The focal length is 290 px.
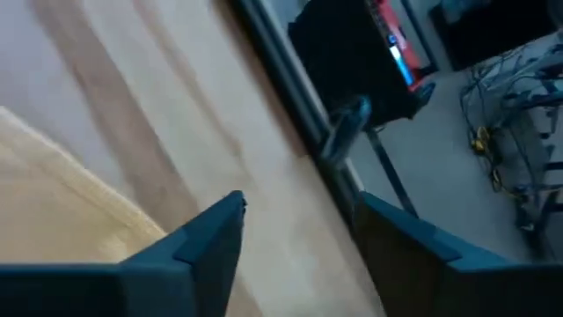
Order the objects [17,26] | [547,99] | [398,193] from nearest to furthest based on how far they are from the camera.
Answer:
[17,26], [398,193], [547,99]

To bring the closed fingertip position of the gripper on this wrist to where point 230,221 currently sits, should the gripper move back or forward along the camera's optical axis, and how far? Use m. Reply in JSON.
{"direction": "back", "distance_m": 0.026}

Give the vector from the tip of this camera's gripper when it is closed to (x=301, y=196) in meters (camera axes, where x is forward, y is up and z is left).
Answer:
(0.137, -0.013, -0.007)

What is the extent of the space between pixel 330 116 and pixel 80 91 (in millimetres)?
185

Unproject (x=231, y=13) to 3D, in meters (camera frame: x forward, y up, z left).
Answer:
(0.242, 0.124, 0.042)

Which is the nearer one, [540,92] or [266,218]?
[266,218]

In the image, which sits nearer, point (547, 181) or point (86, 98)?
point (86, 98)

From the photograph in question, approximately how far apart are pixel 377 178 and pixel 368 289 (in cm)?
119.5

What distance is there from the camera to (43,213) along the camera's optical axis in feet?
0.515

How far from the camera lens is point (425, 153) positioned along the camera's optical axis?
1651 mm

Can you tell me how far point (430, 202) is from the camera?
5.233 feet

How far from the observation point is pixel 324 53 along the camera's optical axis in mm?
1073

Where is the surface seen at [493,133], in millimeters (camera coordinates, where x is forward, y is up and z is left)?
(2102, 195, -1575)

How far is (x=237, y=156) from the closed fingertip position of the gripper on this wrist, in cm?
12.3

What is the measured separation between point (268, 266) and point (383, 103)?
92.2 cm

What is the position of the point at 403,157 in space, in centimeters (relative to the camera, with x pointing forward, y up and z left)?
(154.0, 1.3, -66.0)

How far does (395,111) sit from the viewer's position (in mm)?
1001

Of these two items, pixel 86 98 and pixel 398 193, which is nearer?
pixel 86 98

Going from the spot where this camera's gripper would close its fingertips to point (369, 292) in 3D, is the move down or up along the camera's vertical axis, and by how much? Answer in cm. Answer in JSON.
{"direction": "down", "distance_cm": 10.6}

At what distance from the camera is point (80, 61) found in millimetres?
179

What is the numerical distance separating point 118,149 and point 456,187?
6.520 feet

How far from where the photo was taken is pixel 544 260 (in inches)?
83.99

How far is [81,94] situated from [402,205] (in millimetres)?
1515

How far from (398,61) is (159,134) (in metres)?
0.928

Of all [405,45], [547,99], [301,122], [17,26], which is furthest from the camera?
[547,99]

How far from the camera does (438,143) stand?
174.0 cm

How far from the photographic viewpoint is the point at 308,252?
24.0 cm
